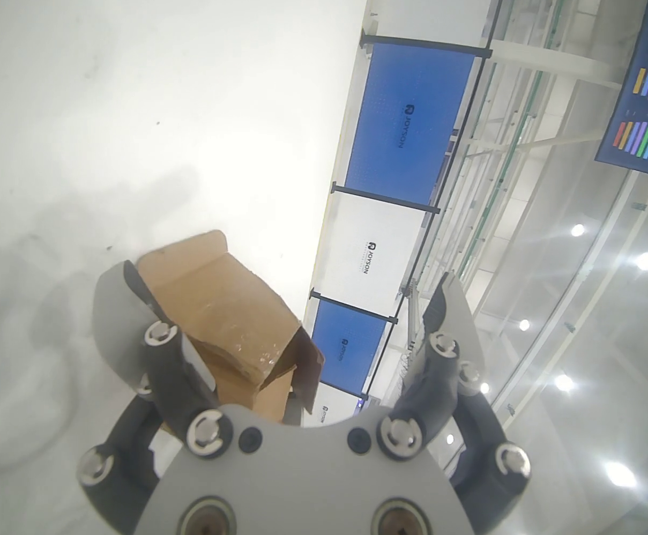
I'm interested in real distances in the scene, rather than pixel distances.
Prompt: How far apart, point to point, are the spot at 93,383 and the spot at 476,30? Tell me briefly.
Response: Around 3.39 meters.

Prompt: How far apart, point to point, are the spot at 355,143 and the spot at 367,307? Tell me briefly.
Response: Around 2.05 meters.

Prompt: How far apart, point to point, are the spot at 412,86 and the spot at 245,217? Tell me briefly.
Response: Around 3.07 meters.

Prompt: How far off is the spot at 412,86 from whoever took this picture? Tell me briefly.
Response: 2.53 meters, roughly.

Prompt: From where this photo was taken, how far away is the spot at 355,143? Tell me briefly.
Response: I'd estimate 2.92 meters.

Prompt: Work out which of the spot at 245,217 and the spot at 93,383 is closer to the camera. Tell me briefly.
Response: The spot at 93,383, by the look of it.

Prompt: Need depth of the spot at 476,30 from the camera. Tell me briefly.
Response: It's roughly 2.20 meters from the lens.

